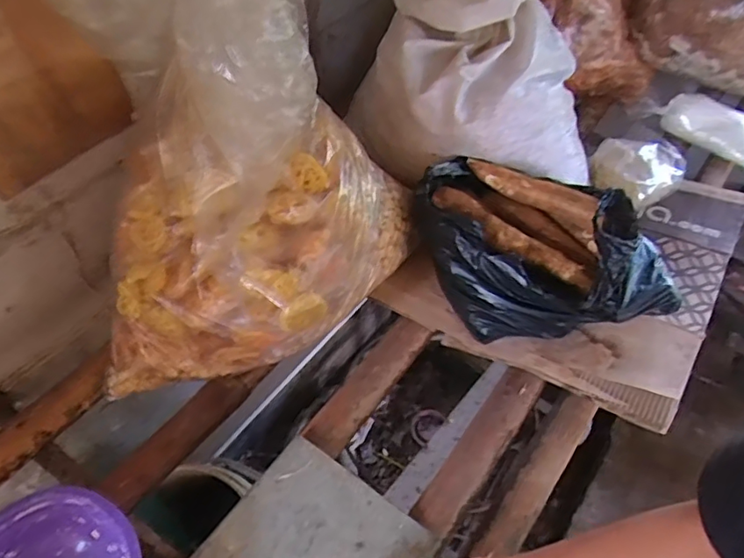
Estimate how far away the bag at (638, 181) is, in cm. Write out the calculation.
Edges: (589, 168), (685, 168)
Real span ≈ 15.4 cm
Span in the image = 685 − 589 = 96 px
Focal length ≈ 550 px
Distance = focal length × real span ÷ span in the image = 550 × 15.4 ÷ 96 = 88.2 cm
